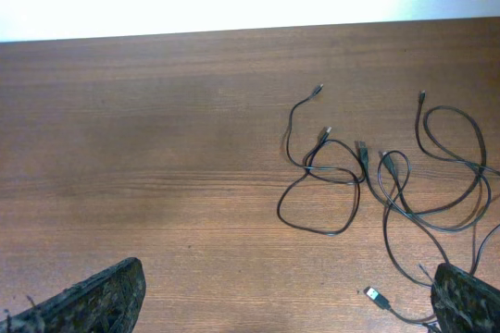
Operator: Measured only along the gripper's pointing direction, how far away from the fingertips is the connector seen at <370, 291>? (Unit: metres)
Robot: That'd be 0.23 m.
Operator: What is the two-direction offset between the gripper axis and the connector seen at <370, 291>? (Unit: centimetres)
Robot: It's 11 cm to the right and 26 cm down in the gripper's frame.
